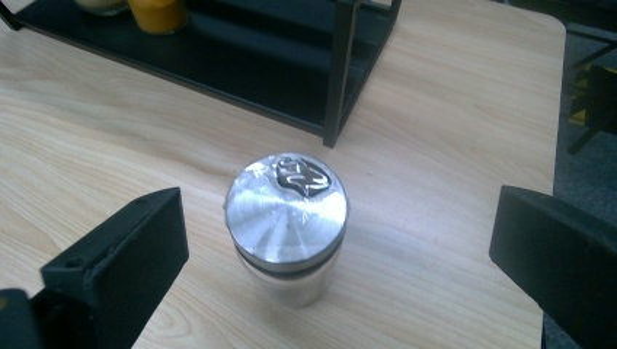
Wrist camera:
Give me the depth of the spot at (x=50, y=124). Answer in inches.

12.5 inches

From where this photo was taken, how far away is the spot at (x=26, y=99) in inches?

13.2 inches

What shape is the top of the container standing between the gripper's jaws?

Round

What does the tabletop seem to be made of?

It seems to be made of light wood or a wood-look laminate.

Check: the metal-lidded jar seen at (x=287, y=224) nearer than 4.1 inches to camera?

no

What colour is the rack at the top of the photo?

Black

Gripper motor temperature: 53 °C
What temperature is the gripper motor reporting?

53 °C

